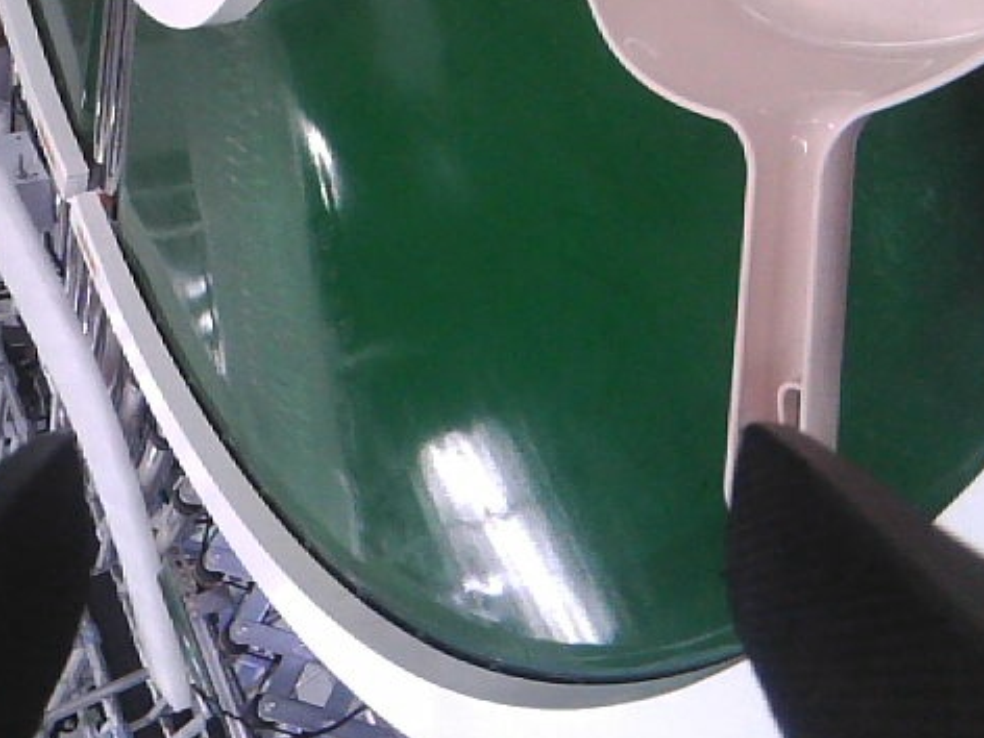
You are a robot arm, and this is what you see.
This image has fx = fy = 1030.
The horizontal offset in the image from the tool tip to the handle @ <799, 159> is 117 millimetres to the right.
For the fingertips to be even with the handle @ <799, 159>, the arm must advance 192 millimetres.
